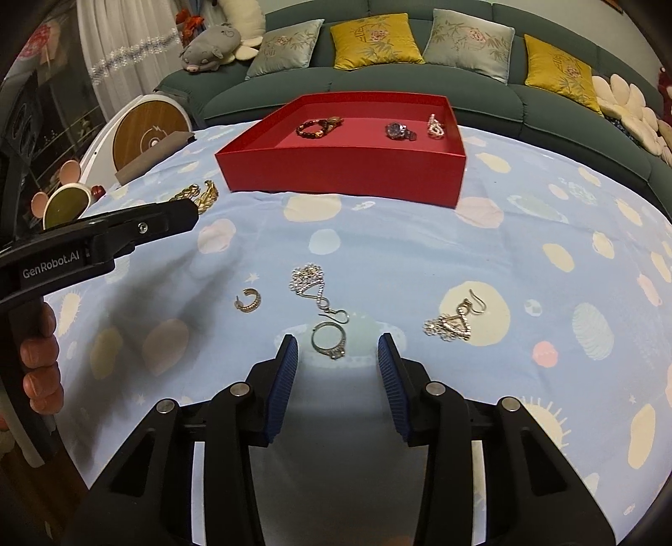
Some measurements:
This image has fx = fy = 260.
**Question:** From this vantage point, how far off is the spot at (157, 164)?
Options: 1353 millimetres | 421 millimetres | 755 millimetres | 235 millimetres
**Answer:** 421 millimetres

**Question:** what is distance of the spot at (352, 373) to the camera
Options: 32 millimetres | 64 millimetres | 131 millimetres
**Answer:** 131 millimetres

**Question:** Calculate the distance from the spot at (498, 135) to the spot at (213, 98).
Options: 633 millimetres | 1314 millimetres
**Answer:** 1314 millimetres

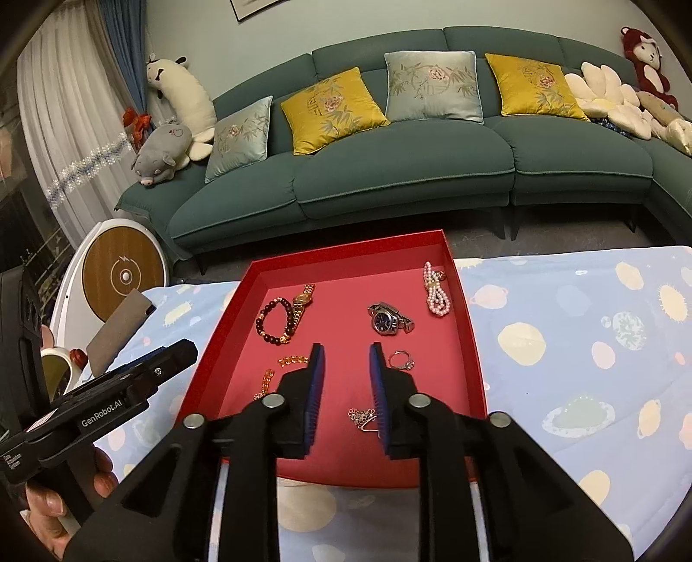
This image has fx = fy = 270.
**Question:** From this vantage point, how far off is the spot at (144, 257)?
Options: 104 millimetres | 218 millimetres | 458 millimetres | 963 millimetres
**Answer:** 963 millimetres

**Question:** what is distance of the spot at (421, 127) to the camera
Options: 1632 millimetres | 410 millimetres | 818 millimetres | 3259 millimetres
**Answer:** 818 millimetres

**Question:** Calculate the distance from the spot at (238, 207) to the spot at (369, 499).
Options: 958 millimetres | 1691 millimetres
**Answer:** 958 millimetres

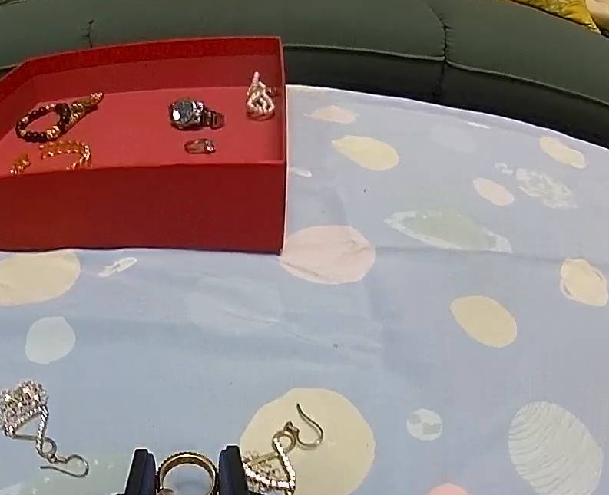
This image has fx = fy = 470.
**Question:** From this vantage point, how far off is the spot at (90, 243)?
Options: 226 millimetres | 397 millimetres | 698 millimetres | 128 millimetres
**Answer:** 226 millimetres

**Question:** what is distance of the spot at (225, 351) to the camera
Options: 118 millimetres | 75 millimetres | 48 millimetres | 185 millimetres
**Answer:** 185 millimetres

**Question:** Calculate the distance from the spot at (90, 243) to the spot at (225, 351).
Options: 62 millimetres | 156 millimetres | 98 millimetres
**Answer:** 98 millimetres

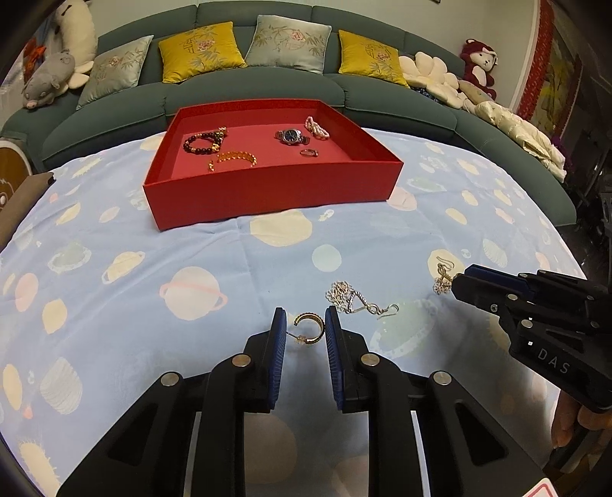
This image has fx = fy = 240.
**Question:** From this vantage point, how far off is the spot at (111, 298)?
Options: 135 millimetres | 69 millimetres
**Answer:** 135 millimetres

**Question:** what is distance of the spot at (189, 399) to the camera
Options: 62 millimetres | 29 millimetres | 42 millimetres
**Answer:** 62 millimetres

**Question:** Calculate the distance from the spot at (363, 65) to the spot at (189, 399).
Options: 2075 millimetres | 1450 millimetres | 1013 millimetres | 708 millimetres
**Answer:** 1450 millimetres

